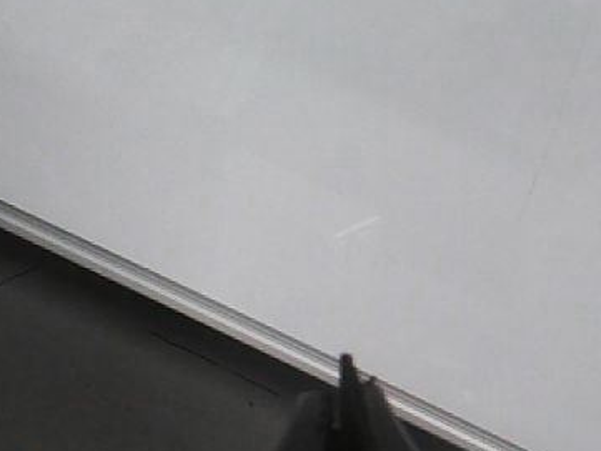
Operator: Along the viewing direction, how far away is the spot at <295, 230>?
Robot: 44.9 centimetres
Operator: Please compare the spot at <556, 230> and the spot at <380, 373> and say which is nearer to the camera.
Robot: the spot at <556, 230>
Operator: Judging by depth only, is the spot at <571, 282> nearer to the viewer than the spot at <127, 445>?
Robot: yes
